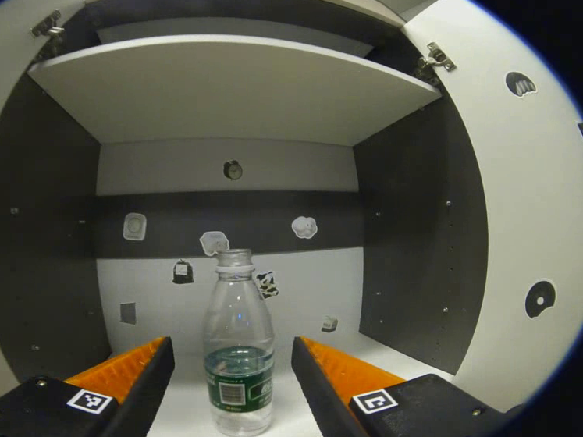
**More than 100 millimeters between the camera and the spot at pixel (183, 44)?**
Yes.

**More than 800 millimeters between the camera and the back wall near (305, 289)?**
No.

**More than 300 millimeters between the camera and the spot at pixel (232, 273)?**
No.

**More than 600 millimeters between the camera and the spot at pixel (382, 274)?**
No.

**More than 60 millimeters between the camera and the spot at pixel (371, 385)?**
Yes.

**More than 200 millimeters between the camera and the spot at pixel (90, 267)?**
Yes.

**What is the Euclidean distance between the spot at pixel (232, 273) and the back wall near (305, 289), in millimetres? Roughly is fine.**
I get 261 millimeters.

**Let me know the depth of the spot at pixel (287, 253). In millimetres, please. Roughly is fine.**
It's 414 millimeters away.

